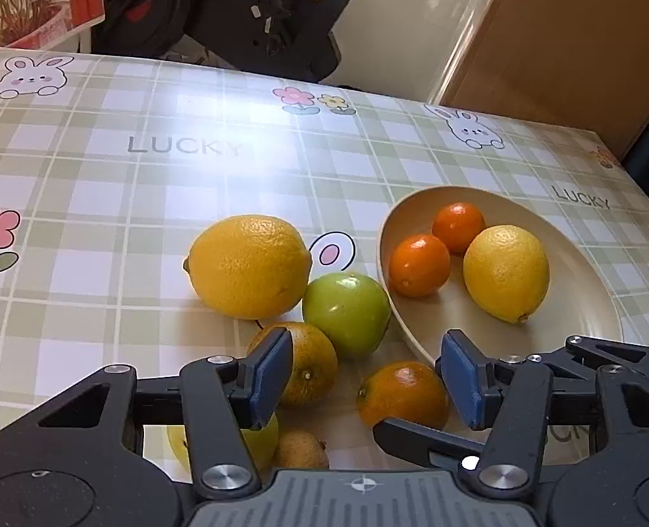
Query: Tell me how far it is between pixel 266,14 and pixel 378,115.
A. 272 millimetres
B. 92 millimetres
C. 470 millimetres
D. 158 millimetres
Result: C
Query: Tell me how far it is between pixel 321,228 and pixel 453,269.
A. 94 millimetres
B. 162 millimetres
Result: A
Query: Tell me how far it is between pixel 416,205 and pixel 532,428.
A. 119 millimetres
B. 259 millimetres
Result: B
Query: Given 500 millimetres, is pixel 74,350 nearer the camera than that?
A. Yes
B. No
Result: A
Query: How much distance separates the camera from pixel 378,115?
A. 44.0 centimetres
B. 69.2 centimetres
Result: A
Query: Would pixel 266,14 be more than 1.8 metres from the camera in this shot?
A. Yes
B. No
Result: B
